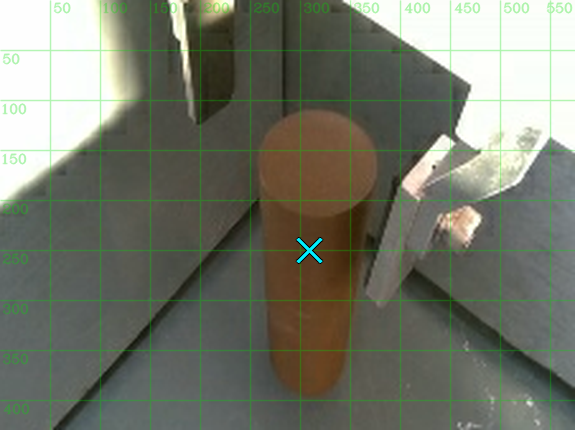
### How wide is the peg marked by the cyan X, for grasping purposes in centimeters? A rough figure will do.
3cm

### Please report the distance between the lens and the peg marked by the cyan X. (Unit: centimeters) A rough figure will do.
13cm

